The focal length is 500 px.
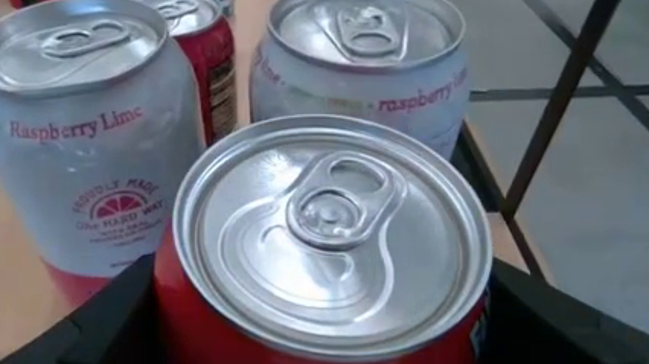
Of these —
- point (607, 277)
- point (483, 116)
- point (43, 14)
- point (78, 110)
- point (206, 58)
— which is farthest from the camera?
point (483, 116)

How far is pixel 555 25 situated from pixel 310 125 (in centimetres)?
268.7

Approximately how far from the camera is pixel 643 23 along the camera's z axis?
8.223 ft

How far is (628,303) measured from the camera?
1320mm

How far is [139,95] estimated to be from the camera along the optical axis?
12.6 centimetres

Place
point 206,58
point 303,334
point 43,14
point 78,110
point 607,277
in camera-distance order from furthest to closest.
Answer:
point 607,277
point 206,58
point 43,14
point 78,110
point 303,334

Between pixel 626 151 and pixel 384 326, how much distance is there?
6.514 feet

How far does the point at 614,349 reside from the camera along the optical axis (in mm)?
71

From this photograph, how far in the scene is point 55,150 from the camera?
0.394ft

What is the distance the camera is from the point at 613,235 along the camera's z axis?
1.495 meters

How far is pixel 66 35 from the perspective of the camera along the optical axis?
0.440 ft

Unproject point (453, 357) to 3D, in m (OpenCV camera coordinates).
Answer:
(0.020, 0.028, 0.080)

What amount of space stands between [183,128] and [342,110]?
1.87 inches

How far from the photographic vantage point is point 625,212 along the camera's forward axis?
156.7 cm

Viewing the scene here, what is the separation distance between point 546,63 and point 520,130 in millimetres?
521

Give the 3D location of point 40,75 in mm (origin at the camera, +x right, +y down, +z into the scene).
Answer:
(-73, -28, 120)

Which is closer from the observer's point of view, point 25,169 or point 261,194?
point 261,194

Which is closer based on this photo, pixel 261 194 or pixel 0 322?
pixel 261 194

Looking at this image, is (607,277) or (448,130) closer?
(448,130)

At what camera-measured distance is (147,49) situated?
133mm

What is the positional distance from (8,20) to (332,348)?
5.24 inches

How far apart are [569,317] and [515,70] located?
2239mm

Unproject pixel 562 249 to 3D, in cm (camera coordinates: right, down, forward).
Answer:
(64.8, 18.6, 143.9)
